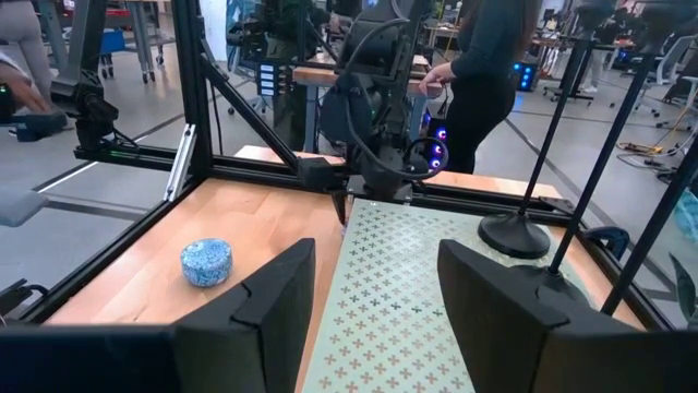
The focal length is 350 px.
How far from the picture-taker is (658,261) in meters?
2.022

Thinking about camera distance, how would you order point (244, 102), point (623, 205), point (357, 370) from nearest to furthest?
point (357, 370) → point (244, 102) → point (623, 205)

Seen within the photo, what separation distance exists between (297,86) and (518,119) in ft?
11.347

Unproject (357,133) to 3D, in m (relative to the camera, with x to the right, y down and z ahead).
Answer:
(0.011, -0.070, 0.409)

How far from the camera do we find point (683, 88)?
4632 mm

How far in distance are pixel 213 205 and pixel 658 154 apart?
443.6 cm

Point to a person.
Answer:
(492,66)

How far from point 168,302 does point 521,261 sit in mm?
395

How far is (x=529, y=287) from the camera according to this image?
0.074 m

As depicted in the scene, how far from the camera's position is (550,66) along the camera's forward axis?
18.317 ft

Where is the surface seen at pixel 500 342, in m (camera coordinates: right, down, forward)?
(0.031, 0.030, 0.071)

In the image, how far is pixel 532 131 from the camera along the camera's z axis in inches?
158.17

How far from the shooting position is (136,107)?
11.901ft

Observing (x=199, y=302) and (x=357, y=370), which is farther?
(x=199, y=302)

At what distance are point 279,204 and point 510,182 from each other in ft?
1.701

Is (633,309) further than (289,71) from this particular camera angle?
No

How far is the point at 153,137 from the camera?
9.721ft

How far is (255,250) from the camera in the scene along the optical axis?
0.524 m
